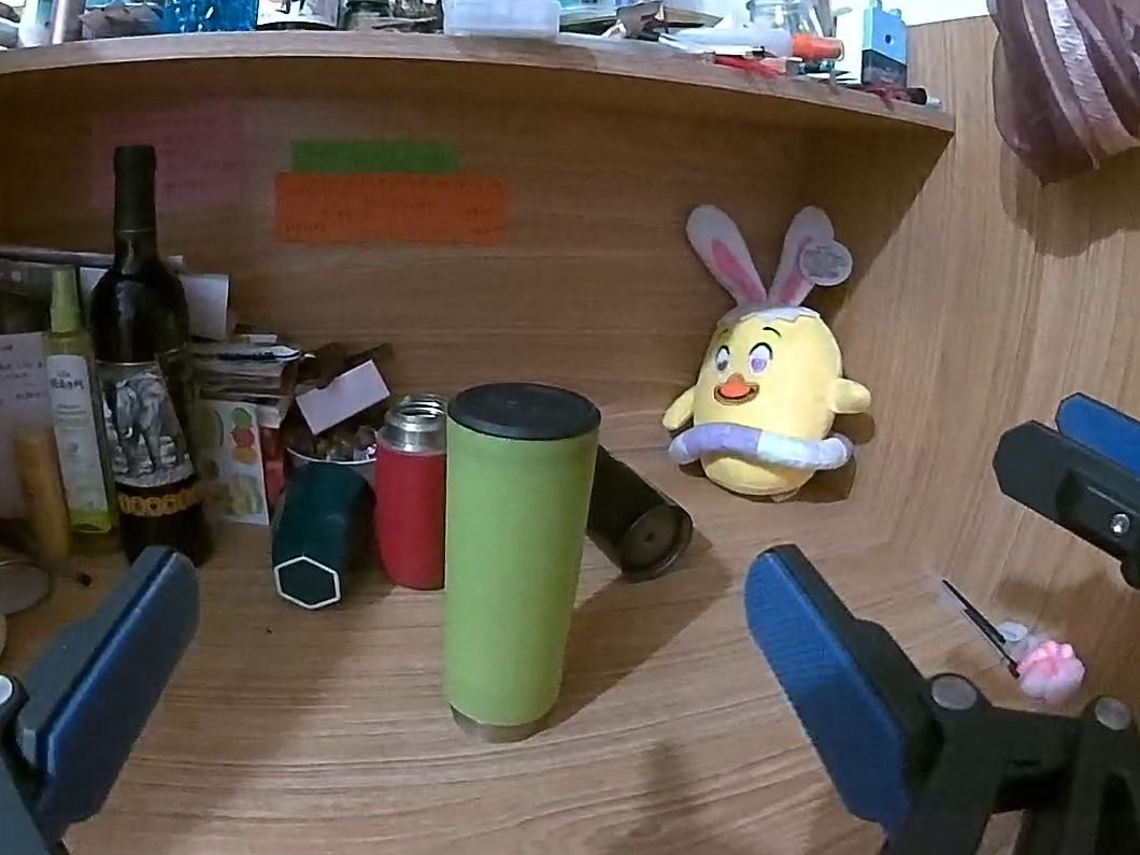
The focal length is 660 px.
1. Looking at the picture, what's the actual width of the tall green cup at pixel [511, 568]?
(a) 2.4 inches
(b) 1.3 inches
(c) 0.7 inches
(a)
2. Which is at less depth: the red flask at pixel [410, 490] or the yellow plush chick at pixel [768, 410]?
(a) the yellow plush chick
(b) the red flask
(b)
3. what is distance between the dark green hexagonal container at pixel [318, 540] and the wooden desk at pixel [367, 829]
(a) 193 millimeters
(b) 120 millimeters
(a)
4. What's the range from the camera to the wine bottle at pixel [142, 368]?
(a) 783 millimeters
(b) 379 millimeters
(b)
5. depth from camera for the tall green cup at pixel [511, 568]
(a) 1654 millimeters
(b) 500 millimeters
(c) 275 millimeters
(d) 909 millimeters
(c)
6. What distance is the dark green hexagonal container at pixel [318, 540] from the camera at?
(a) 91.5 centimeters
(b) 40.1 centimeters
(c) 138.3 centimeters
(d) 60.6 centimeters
(b)
